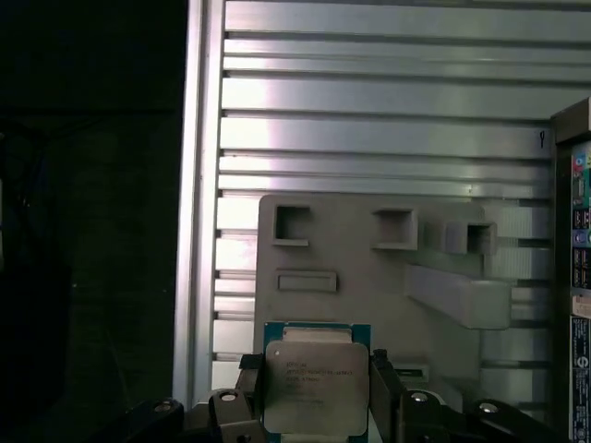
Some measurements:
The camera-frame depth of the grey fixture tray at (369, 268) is 35.1 cm.
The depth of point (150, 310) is 118.8 cm.
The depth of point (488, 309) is 21.0 cm.
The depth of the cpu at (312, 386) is 14.9 cm.
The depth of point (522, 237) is 35.8 cm.
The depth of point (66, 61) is 120.8 cm.
